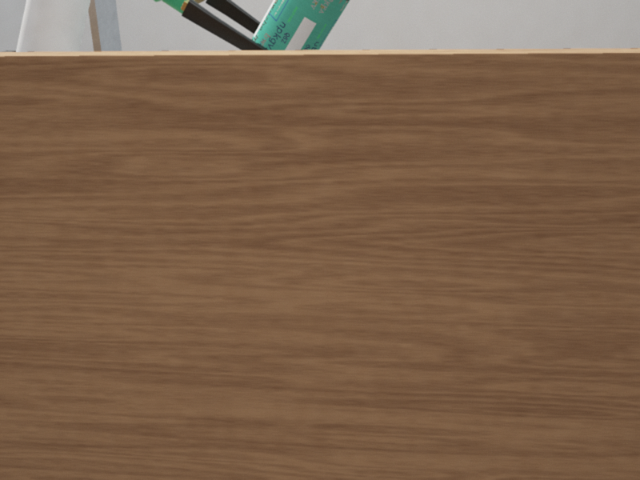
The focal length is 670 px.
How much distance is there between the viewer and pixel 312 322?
1.309 feet

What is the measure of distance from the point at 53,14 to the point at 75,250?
0.535 m

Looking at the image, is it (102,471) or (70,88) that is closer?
(70,88)

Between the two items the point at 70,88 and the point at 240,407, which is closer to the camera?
the point at 70,88

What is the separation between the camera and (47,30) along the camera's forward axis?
2.690 ft

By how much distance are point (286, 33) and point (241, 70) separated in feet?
1.907

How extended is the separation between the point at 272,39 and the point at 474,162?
0.615m

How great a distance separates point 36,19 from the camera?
817mm

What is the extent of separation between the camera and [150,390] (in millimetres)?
428

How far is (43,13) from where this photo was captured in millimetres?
814

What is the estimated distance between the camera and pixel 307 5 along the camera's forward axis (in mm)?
877

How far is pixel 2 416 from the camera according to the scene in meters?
0.448

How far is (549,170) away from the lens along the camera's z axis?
35.1 centimetres

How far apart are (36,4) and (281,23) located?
303 mm

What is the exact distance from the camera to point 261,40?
3.006 feet

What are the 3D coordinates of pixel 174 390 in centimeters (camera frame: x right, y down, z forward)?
(-9.3, 9.5, 42.7)

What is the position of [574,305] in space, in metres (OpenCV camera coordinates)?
(0.144, 0.037, 0.379)

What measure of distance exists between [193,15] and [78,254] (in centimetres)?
57.0

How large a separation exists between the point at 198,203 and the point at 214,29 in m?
0.576

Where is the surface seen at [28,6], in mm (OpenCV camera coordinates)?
(-356, -285, 822)

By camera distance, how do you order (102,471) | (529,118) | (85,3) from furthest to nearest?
(85,3)
(102,471)
(529,118)

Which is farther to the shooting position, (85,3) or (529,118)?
(85,3)

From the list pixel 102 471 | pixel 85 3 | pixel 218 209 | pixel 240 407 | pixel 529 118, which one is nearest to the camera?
pixel 529 118
